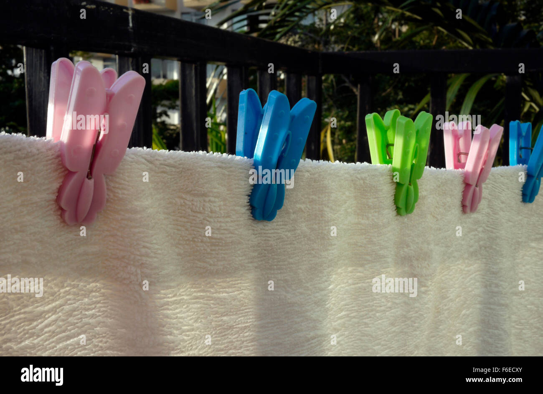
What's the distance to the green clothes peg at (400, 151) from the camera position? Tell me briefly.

The green clothes peg at (400, 151) sits 499 mm from the camera.

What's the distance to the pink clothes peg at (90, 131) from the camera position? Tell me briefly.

The pink clothes peg at (90, 131) sits 374 mm from the camera.

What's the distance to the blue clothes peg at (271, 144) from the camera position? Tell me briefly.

The blue clothes peg at (271, 144) sits 429 mm from the camera.

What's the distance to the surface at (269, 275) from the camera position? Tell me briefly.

The surface at (269, 275) sits 459 mm from the camera.

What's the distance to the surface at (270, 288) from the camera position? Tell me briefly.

The surface at (270, 288) sits 461 mm from the camera.

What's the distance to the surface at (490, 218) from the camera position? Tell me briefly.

The surface at (490, 218) sits 577 mm from the camera.

